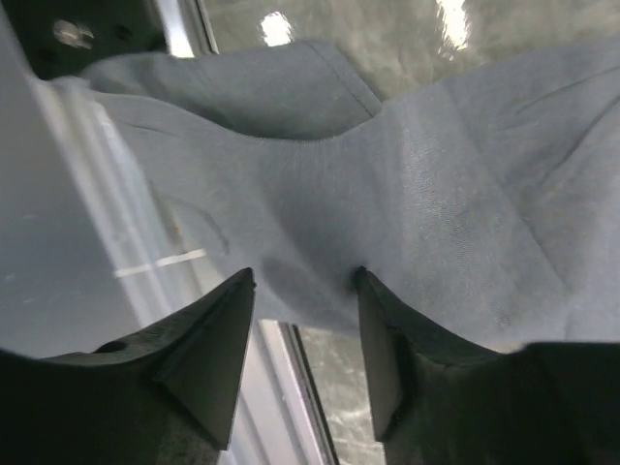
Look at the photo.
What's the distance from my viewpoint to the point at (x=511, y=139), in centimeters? 17.3cm
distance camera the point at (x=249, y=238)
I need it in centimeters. 18.2cm
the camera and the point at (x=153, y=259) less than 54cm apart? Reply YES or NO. YES
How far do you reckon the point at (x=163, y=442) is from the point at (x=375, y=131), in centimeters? 14.5cm
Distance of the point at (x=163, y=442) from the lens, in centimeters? 6.8cm
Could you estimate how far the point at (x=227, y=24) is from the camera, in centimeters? 17.3cm
